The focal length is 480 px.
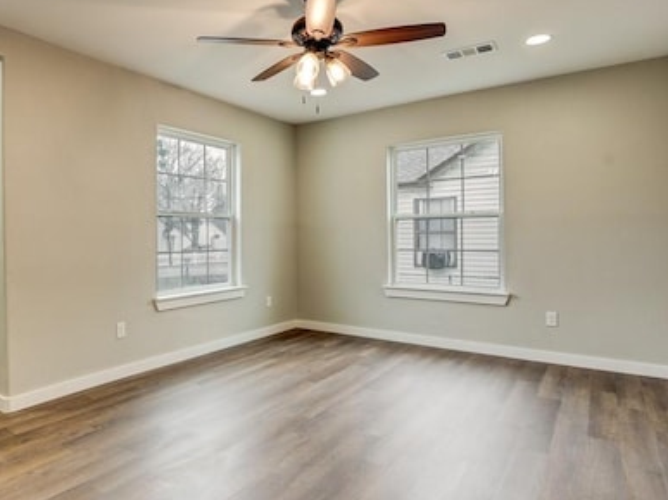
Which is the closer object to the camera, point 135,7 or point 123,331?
point 135,7

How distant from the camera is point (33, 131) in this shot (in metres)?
3.01

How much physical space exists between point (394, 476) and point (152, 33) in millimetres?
3056

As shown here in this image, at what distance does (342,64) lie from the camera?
9.36 ft

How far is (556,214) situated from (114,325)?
396 cm

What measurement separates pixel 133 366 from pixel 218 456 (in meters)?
1.69

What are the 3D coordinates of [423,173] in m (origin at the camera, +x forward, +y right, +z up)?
(5.25, 0.90, 0.82)

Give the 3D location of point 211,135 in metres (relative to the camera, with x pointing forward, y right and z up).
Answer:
(4.62, -1.25, 1.16)

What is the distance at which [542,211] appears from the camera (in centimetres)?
468

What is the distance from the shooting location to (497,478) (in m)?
2.48

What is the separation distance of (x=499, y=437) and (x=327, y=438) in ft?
3.28

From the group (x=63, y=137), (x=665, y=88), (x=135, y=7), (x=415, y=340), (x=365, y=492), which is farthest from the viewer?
(x=415, y=340)

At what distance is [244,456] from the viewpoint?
252 cm

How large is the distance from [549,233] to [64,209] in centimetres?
413

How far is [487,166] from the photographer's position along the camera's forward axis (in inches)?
195

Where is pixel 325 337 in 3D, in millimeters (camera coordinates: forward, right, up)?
(5488, -140, -982)

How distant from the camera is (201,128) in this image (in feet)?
14.7

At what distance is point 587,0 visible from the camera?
310 cm

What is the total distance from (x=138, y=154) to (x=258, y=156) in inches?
65.4

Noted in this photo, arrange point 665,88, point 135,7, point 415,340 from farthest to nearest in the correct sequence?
point 415,340 → point 665,88 → point 135,7

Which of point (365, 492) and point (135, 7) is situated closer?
point (365, 492)

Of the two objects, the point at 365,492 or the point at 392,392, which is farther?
the point at 392,392

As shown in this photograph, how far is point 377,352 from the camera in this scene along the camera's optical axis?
190 inches
